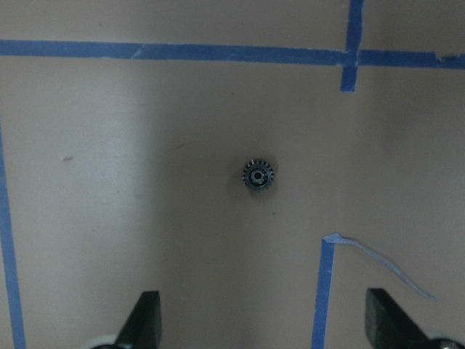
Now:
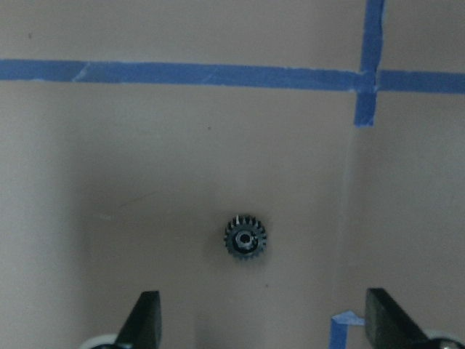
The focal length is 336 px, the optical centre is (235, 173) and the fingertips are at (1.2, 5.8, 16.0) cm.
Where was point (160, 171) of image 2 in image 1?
[195, 126]
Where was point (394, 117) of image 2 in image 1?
[370, 85]
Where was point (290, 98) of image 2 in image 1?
[292, 71]
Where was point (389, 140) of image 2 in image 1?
[366, 103]
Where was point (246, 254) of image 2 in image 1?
[259, 186]
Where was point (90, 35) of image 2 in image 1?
[144, 24]
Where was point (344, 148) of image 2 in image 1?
[333, 109]
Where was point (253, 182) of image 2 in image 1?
[264, 133]
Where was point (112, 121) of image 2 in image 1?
[161, 89]
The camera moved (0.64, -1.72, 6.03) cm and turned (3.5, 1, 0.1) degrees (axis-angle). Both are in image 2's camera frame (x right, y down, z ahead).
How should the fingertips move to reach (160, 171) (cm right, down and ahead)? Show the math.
In image 1: (195, 126)
Lens distortion: small
Without the rotation = (195, 126) rotated by (-3.5, -1, -0.1) degrees = (189, 147)
Parallax in x = 189 - 160 = 29 px
Pixels from centre = 189 - 235 = -46 px
Depth = (focal length * move right - pixels from centre * move ahead) / parallax = (336 * 0.64 - (-46) * 6.03) / 29 = (215.04 - (-277.38)) / 29 = 492.42 / 29 = 17.0 cm
Right of the camera = (x - centre x) * depth / focal length = (160 - 235) * 17.0 / 336 = -3.8 cm
Down from the camera = (y - centre y) * depth / focal length = (171 - 173) * 17.0 / 336 = -0.1 cm
Offset = (right, down, depth) - fingertips = (-3.8, -0.1, 17.0) - (1.2, 5.8, 16.0) = (-5.0, -5.9, 1.0) cm
Between the fingers? no
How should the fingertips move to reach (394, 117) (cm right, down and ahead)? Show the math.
In image 1: (370, 85)
Lens distortion: small
Without the rotation = (370, 85) rotated by (-3.5, -1, -0.1) degrees = (361, 107)
Parallax in x = 361 - 394 = -33 px
Pixels from centre = 361 - 235 = 126 px
Depth = (focal length * move right - pixels from centre * move ahead) / parallax = (336 * 0.64 - 126 * 6.03) / (-33) = (215.04 - 759.78) / (-33) = -544.74 / (-33) = 16.5 cm
Right of the camera = (x - centre x) * depth / focal length = (394 - 235) * 16.5 / 336 = 7.8 cm
Down from the camera = (y - centre y) * depth / focal length = (117 - 173) * 16.5 / 336 = -2.8 cm
Offset = (right, down, depth) - fingertips = (7.8, -2.8, 16.5) - (1.2, 5.8, 16.0) = (6.6, -8.6, 0.5) cm
Between the fingers? no
